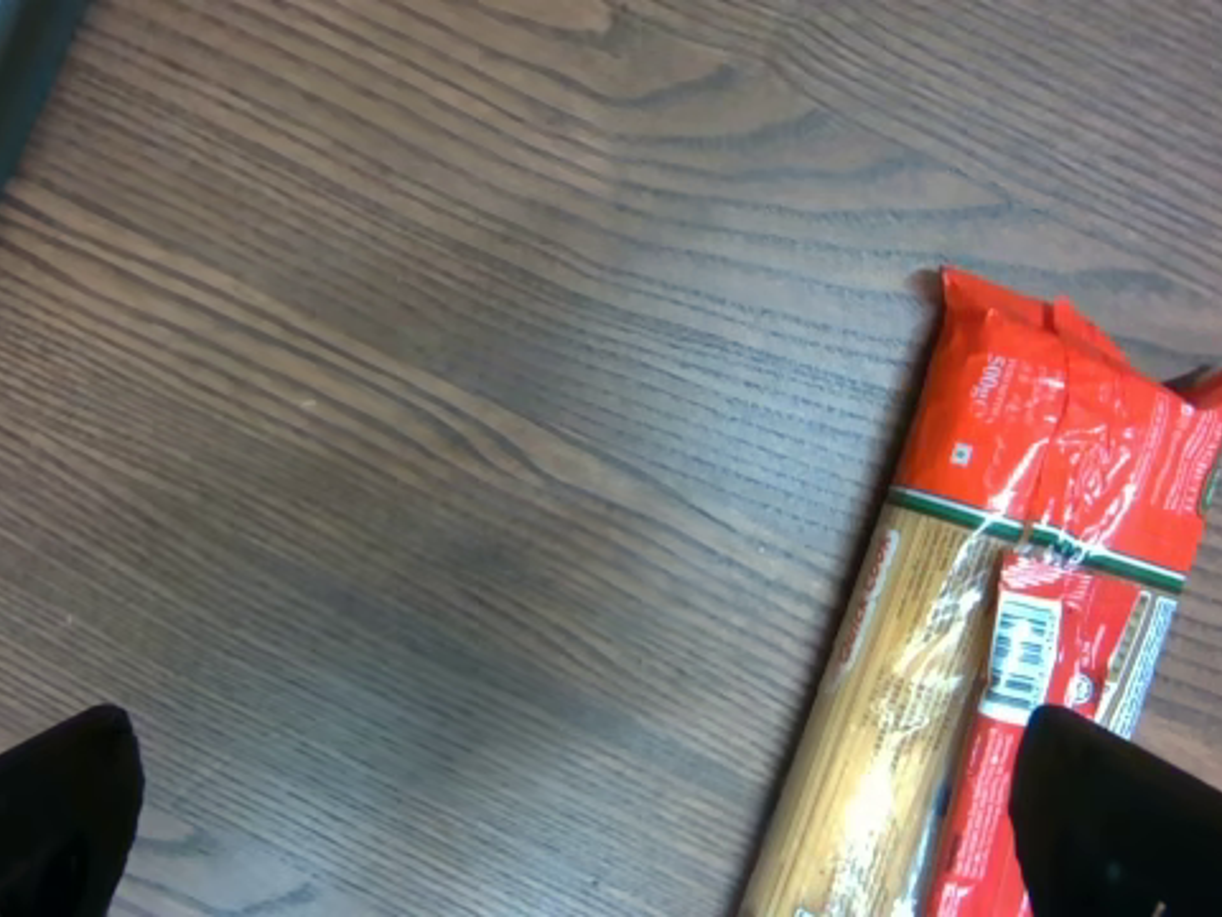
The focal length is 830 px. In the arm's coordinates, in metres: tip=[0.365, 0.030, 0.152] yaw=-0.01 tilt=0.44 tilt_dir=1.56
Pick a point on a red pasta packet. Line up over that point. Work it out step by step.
Red pasta packet: at (1111, 505)
Going straight down, the gripper lands at: (562, 560)
Error right in the picture: about 0.143 m
Error up in the picture: about 0.020 m
Picture right, in the arm's axes = (cos(yaw), sin(yaw)) = (cos(-0.01), sin(-0.01)) = (1.000, -0.010)
Picture up, in the arm's axes = (-sin(yaw), cos(yaw)) = (0.010, 1.000)
Move = error right * picture right + error up * picture up = 0.143 * (1.000, -0.010) + 0.020 * (0.010, 1.000) = (0.143, 0.019) m
Target = tip + move = (0.365, 0.030) + (0.143, 0.019) = (0.508, 0.049) m
Length of the move = sqrt(0.143^2 + 0.019^2) = 0.144 m
Lined up already (within 0.02 m)? 0.144 >= 0.02, so no
